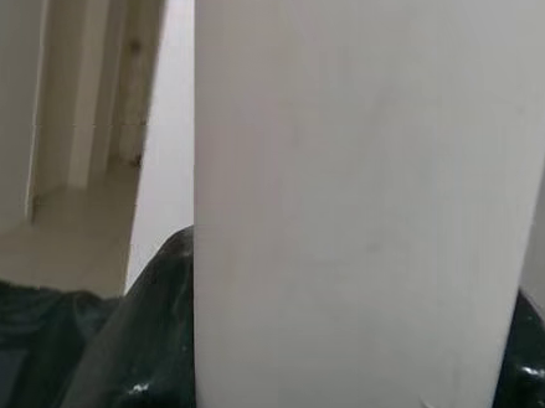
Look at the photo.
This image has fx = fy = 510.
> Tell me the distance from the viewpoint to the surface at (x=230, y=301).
58 mm
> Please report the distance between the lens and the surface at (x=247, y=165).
56 mm
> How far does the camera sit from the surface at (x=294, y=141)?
54 mm
